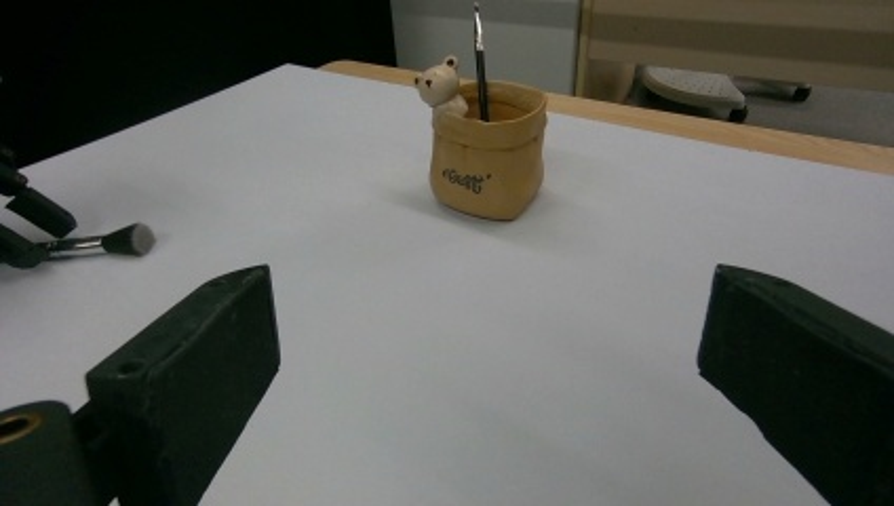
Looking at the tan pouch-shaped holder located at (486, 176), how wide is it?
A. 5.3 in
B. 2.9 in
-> B.
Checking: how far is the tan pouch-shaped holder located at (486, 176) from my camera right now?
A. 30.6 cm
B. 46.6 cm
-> A.
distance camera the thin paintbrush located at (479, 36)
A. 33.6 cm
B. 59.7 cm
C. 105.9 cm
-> A.
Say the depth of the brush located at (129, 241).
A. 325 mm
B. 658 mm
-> A.
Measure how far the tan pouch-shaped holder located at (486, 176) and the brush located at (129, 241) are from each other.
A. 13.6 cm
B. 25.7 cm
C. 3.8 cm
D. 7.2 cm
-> B.
